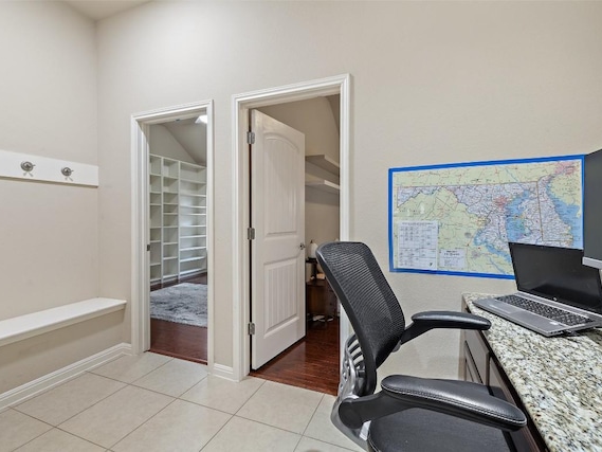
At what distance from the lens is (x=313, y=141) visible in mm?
3592

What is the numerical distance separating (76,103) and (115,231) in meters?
1.20

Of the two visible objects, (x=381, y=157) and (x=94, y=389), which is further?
(x=94, y=389)

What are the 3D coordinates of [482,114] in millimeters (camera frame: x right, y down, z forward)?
(1037, -631, 1587)

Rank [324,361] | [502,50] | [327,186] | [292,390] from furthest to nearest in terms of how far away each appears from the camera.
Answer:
1. [327,186]
2. [324,361]
3. [292,390]
4. [502,50]

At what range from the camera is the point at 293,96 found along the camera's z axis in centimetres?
204

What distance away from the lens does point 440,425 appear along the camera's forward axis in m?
0.92

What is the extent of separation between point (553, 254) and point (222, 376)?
2263 mm

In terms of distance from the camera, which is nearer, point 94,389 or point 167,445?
point 167,445

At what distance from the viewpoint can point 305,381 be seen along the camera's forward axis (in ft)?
7.12

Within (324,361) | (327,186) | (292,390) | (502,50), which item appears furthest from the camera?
(327,186)

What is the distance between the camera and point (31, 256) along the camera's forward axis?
7.78ft

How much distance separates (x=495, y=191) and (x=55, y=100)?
11.3 ft

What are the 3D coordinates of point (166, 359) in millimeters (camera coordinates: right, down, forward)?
(-1185, 1182, 2558)

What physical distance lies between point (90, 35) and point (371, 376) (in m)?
3.68

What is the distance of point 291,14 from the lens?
79.2 inches

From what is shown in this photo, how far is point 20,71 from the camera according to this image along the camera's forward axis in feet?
7.54

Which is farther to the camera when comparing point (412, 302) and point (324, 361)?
point (324, 361)

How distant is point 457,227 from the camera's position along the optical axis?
5.46 ft

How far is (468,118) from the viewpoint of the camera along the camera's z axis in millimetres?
1616

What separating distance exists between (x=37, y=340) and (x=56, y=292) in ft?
1.67

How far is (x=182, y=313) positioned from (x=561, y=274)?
3841mm

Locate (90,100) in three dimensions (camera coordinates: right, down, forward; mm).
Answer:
(-1977, -1186, 2743)
